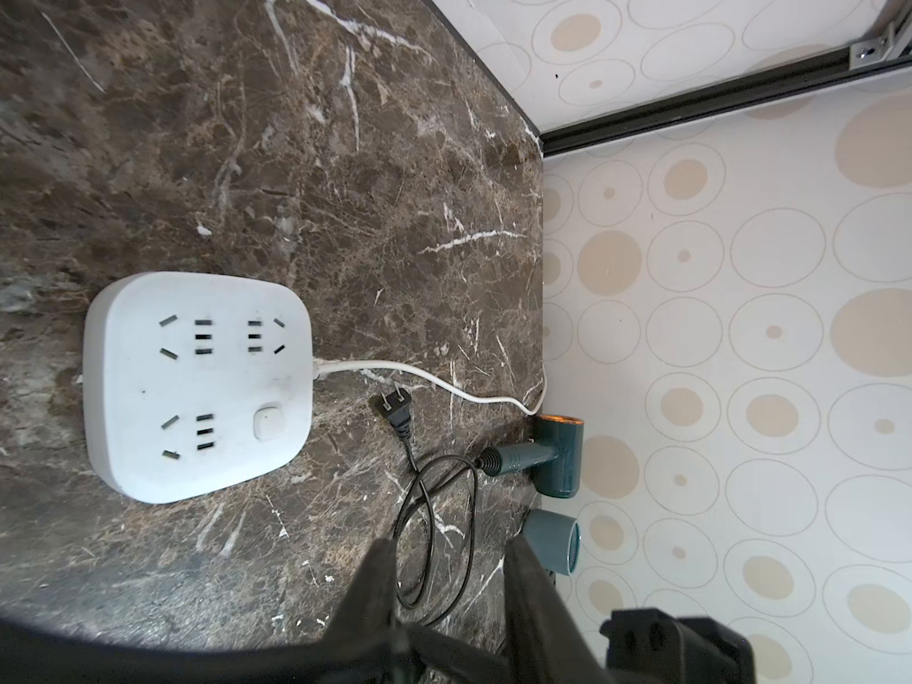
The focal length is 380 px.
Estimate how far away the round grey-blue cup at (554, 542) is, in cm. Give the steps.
True span: about 8.3 cm
Opposite edges: (523, 534), (579, 549)
Span in pixels = sqrt((579 - 523)^2 + (549 - 534)^2) = 58 px
Distance from the camera = focal length * true span / span in pixels = 380 * 8.3 / 58 = 54.4 cm
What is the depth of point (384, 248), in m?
0.32
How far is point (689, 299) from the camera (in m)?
0.60
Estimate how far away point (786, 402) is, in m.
0.54
